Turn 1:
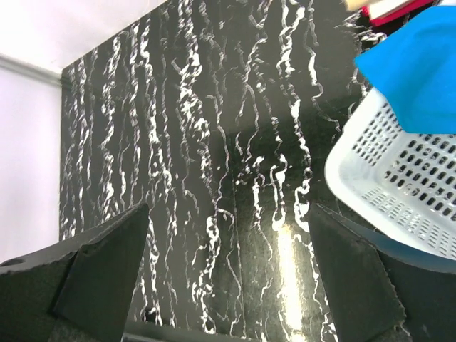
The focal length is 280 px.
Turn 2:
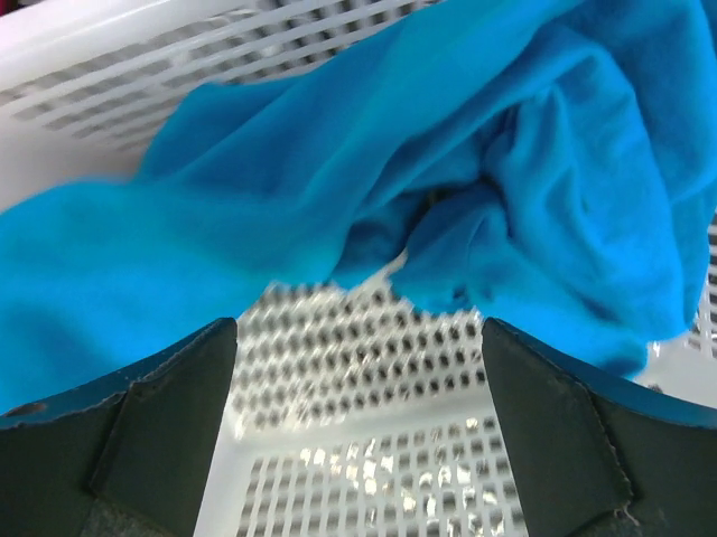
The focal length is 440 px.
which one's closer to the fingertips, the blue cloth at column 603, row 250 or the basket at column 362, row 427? blue cloth
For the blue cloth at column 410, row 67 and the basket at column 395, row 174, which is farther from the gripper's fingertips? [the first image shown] basket
